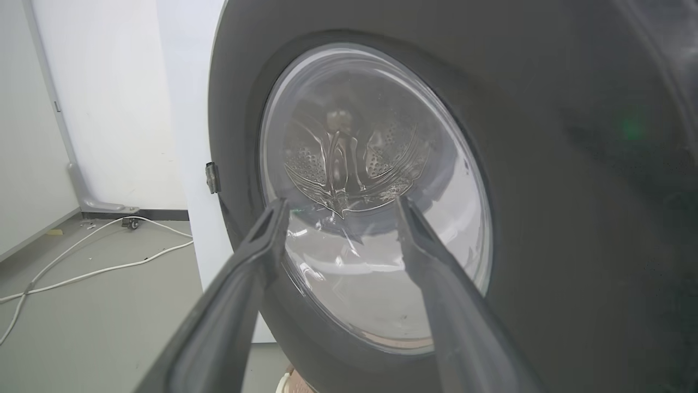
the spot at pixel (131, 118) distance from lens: 36.4 inches
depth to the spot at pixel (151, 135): 37.6 inches
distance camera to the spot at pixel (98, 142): 37.2 inches
